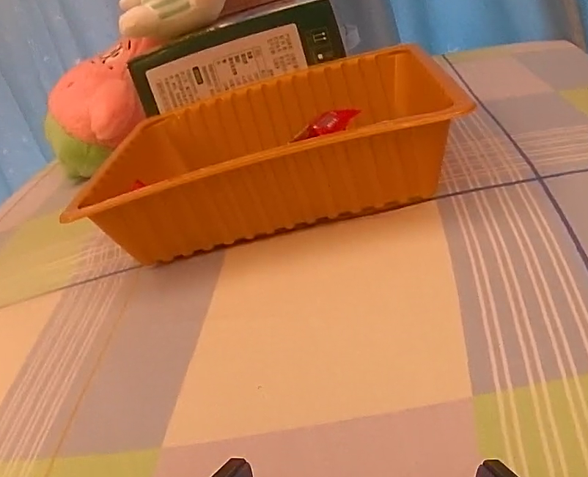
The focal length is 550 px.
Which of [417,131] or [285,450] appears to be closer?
[285,450]

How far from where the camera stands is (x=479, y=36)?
2.539 ft

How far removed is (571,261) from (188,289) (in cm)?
23.9

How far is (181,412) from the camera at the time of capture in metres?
0.26

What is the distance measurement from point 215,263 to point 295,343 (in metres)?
0.12

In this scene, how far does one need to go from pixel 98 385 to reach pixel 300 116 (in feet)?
1.00

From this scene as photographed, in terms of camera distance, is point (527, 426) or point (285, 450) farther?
point (285, 450)

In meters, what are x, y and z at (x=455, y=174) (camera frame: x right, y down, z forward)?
(0.114, -0.048, 0.380)

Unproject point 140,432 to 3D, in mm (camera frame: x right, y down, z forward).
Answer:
(-81, 96, 261)

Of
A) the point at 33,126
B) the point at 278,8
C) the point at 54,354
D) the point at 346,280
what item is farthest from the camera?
the point at 33,126

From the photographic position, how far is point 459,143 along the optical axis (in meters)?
0.42

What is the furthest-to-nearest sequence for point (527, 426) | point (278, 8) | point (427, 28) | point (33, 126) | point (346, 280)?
point (33, 126) > point (427, 28) > point (278, 8) > point (346, 280) > point (527, 426)

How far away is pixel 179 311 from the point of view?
342 mm

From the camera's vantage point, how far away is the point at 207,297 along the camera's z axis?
13.58 inches

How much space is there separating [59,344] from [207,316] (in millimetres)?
121

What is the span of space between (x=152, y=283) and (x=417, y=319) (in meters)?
0.20

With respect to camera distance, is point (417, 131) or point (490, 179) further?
point (490, 179)

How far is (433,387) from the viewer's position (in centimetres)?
22.8

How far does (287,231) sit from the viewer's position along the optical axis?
1.259 ft

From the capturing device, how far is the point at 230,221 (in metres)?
0.37

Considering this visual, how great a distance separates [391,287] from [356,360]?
0.06m

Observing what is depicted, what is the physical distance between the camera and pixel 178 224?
1.201ft

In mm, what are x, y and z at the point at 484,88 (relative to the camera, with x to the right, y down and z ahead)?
(189, -161, 529)
